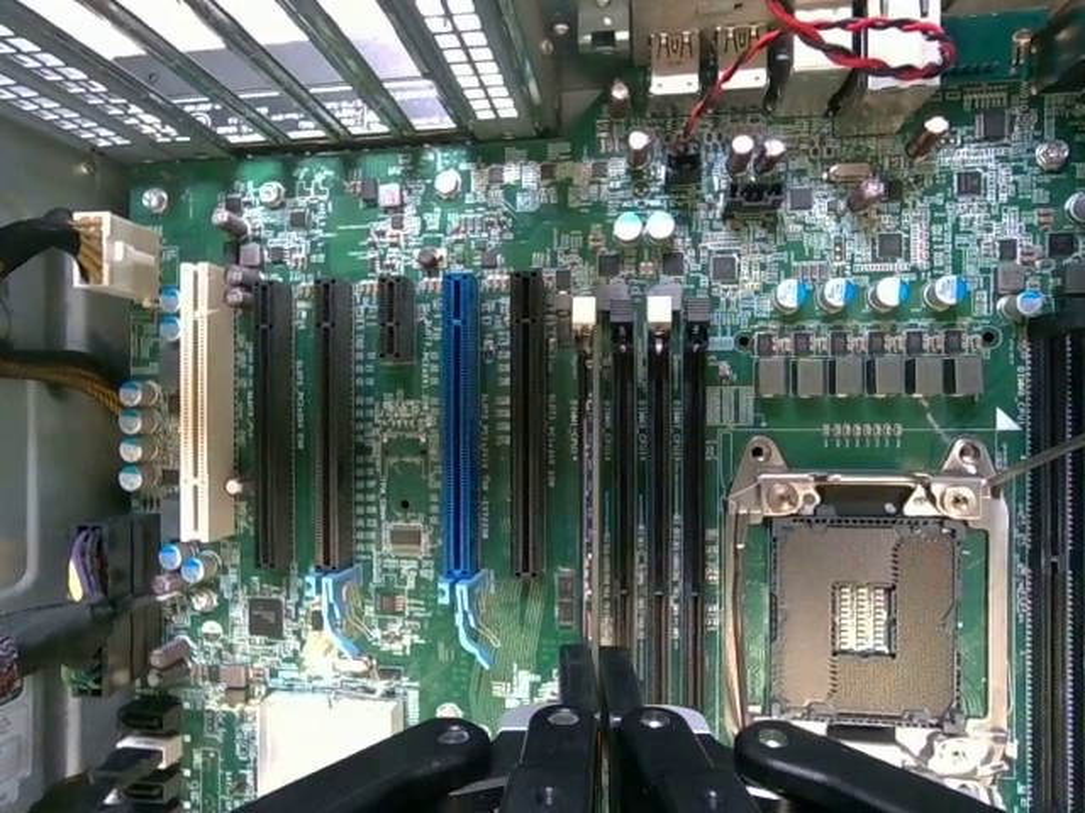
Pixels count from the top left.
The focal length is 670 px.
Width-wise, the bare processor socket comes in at 5.0 cm.
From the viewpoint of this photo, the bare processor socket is 18.9 cm away.
